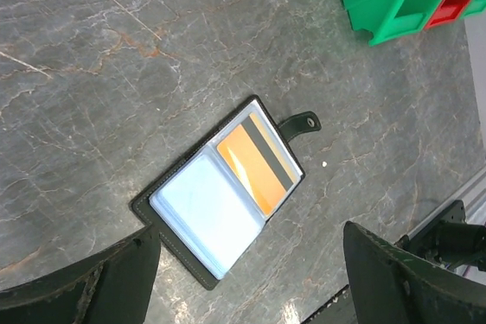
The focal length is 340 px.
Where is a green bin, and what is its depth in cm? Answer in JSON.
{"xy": [389, 7], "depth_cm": 37.0}
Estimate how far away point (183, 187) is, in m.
0.27
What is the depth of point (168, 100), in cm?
27.6
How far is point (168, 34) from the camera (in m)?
0.28
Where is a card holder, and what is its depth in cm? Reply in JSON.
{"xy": [210, 206], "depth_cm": 28.9}
